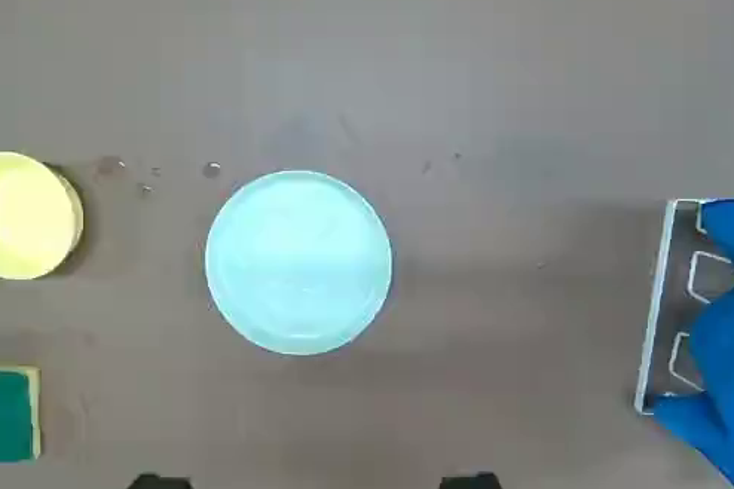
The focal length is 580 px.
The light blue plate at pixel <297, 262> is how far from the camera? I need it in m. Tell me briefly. 0.58 metres.
